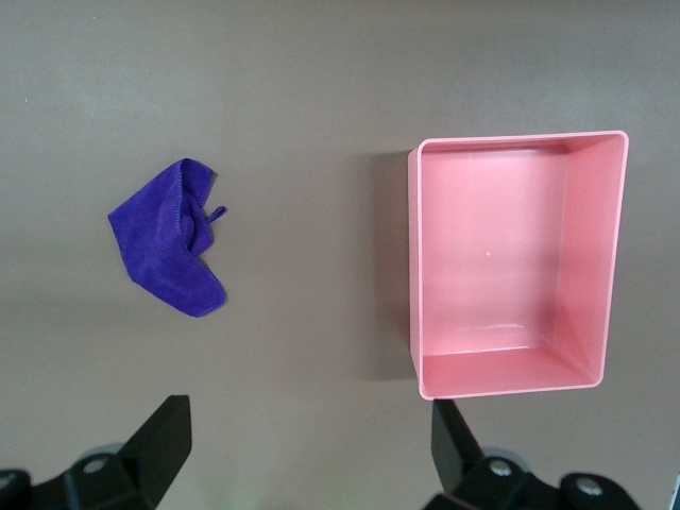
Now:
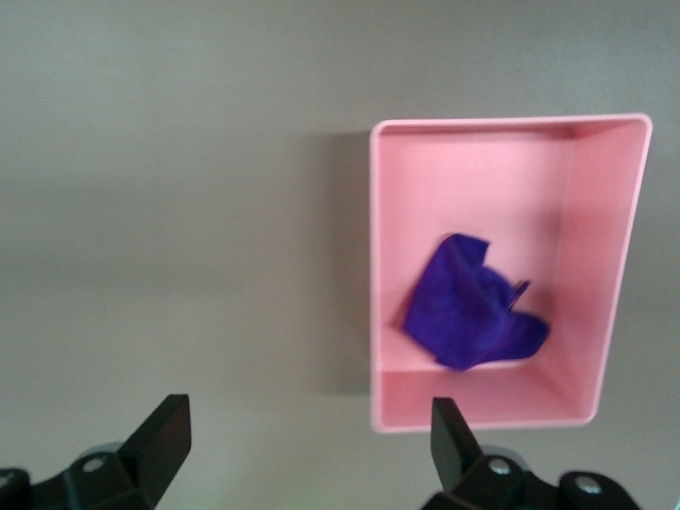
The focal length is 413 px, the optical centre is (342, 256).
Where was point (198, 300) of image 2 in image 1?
[259, 298]
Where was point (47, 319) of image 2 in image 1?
[125, 320]
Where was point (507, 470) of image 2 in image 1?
on the gripper
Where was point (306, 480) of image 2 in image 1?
[350, 465]
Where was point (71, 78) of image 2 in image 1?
[163, 114]
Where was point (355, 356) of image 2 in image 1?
[394, 345]
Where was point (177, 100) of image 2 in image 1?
[249, 130]
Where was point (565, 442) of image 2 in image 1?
[578, 418]
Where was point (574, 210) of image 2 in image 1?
[572, 212]
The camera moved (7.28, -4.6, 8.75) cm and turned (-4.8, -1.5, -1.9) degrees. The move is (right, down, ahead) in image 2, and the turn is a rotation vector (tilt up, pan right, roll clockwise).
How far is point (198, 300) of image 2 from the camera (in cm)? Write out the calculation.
In image 1: (259, 298)
Lens distortion: small
Without the rotation = (259, 298) rotated by (4.8, 1.5, 1.9) degrees = (270, 261)
Parallax in x = 270 - 198 = 72 px
Pixels from centre = 270 - 342 = -72 px
Depth = (focal length * move right - pixels from centre * move ahead) / parallax = (413 * 7.28 - (-72) * 8.75) / 72 = (3006.64 - (-630)) / 72 = 3636.64 / 72 = 50.5 cm
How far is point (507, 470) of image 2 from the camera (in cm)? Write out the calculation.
In image 1: it moves with the camera, so can't triangulate
Estimated depth ~ 10.1 cm
